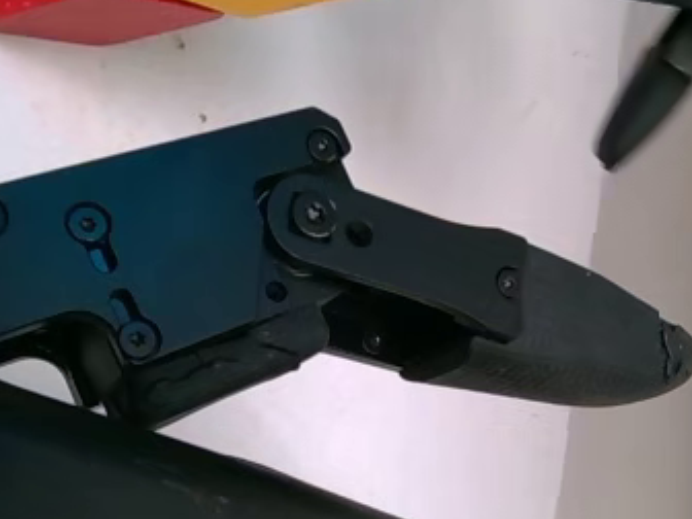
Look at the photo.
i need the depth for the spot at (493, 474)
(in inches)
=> Around 21.0 inches.
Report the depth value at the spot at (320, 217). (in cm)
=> The camera is 9.2 centimeters from the spot at (320, 217).
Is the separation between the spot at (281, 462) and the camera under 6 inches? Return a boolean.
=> false
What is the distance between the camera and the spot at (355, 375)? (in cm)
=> Its depth is about 37.7 centimeters.
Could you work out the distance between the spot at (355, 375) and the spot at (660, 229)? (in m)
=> Just about 0.671 meters.
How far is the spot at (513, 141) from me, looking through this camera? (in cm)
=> Close to 58.9 centimeters.
